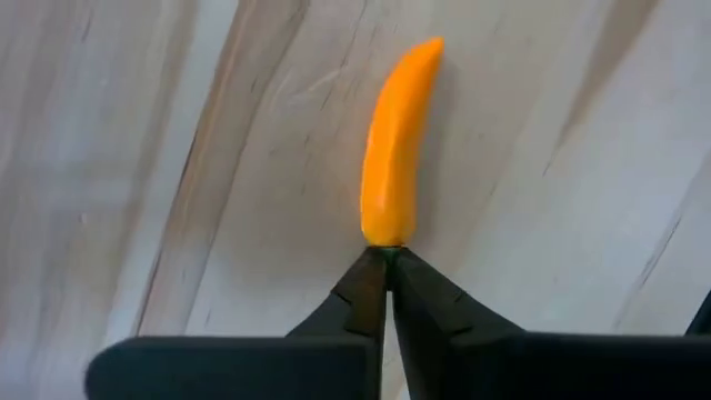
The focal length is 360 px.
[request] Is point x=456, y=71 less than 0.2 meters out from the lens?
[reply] yes
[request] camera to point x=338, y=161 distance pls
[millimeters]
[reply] about 93 millimeters
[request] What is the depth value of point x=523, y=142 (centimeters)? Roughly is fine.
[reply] about 11 centimeters
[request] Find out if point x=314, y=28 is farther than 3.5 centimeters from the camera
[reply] yes
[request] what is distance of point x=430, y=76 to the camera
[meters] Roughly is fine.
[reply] about 0.09 meters
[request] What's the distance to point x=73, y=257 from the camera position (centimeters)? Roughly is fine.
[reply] about 8 centimeters
